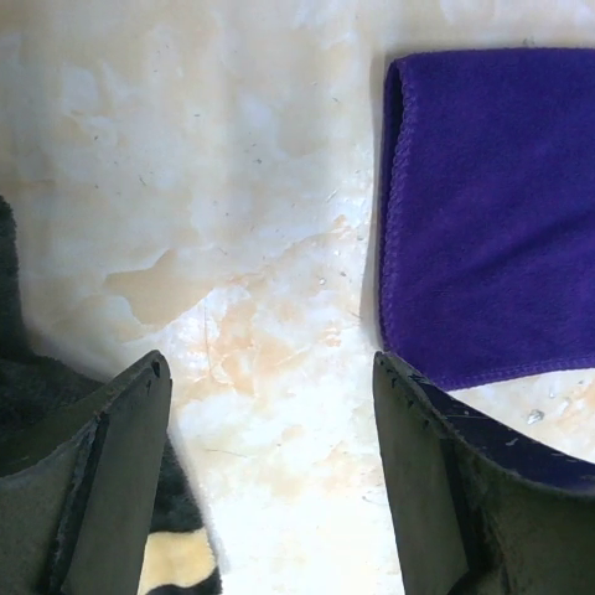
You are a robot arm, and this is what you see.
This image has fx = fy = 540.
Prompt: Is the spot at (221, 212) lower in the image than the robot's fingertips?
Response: No.

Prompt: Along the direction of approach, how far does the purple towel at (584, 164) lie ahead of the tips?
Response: The purple towel at (584, 164): 110mm.

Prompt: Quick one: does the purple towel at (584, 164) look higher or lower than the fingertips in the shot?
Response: In the shot, the purple towel at (584, 164) appears higher than the fingertips.

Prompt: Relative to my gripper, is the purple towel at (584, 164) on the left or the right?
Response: My answer: right.

